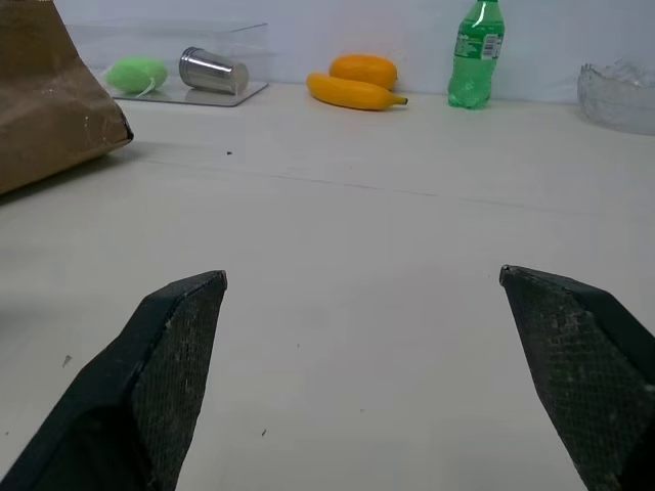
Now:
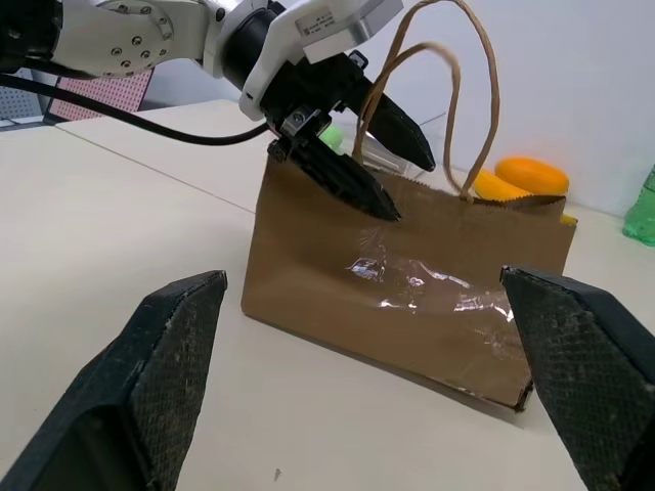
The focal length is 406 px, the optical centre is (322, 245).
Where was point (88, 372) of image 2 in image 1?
on the gripper
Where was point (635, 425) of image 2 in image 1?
on the gripper
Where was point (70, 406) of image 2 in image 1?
on the gripper
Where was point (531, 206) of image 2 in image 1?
moved
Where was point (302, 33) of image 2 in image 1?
out of view
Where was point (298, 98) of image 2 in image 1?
out of view
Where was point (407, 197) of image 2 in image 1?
moved
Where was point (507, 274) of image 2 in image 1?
on the gripper
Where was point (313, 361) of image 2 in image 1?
[113, 262]
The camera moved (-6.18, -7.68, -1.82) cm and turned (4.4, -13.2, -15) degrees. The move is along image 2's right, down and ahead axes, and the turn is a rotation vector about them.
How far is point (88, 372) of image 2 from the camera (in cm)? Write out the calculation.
In image 1: it moves with the camera, so can't triangulate
Depth ≈ 6.0 cm
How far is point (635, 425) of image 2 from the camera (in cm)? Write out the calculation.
In image 1: it moves with the camera, so can't triangulate
Depth ≈ 6.0 cm
